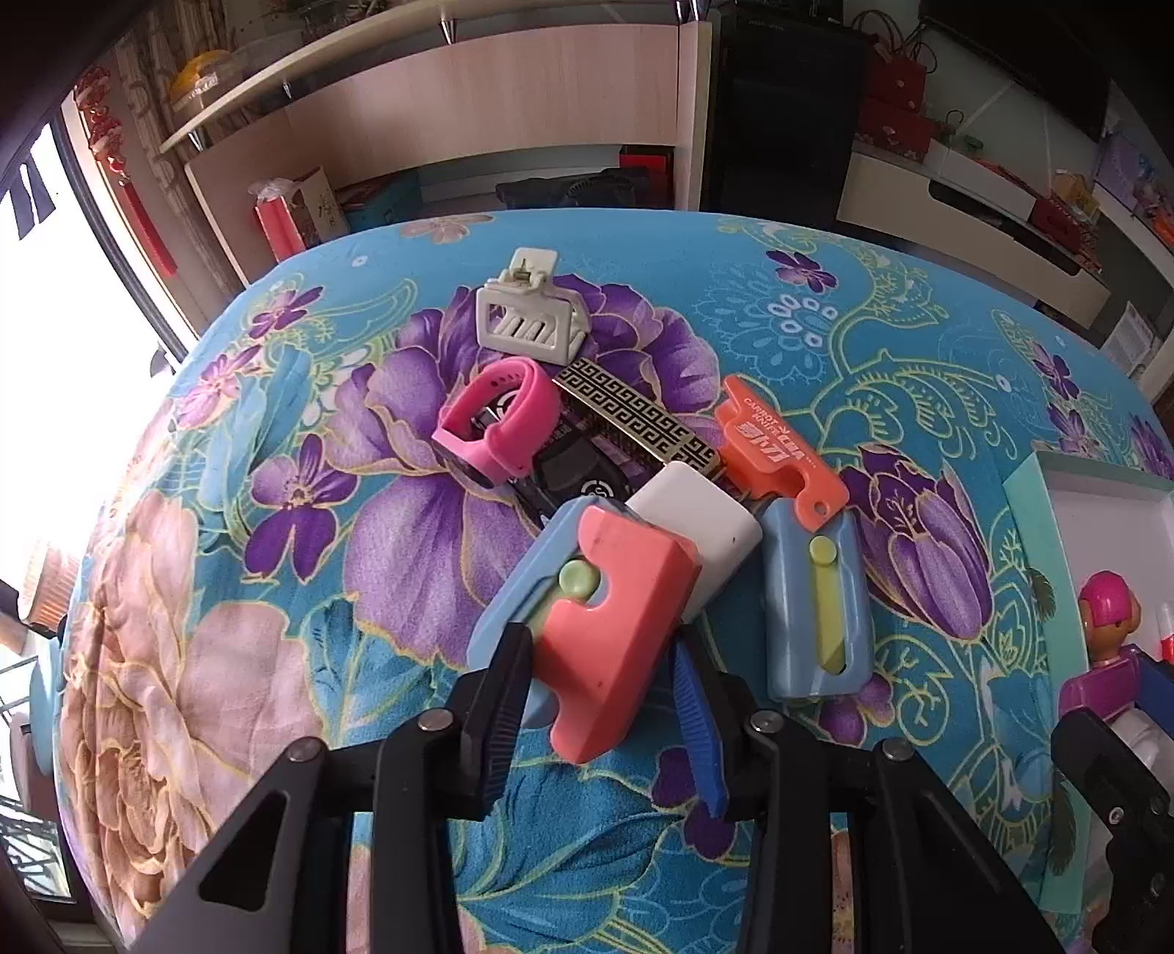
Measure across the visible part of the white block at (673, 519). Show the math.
Real size ≈ 4.1 cm
Opposite edges: (643, 486), (727, 578)
Size in the image = √((727 - 643)² + (578 - 486)²) = 125 px
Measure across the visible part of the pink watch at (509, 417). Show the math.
Real size ≈ 4.4 cm
Opposite edges: (460, 468), (548, 378)
Size in the image = √((548 - 460)² + (468 - 378)²) = 126 px
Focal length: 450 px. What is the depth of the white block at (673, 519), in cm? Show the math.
Depth = focal length × real size / size in the image = 450 × 4.1 / 125 = 14.8 cm
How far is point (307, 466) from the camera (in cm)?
18.4
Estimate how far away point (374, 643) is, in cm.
14.5
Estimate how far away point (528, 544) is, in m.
0.164
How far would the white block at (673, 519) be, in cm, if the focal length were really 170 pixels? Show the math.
Depth = focal length × real size / size in the image = 170 × 4.1 / 125 = 5.6 cm
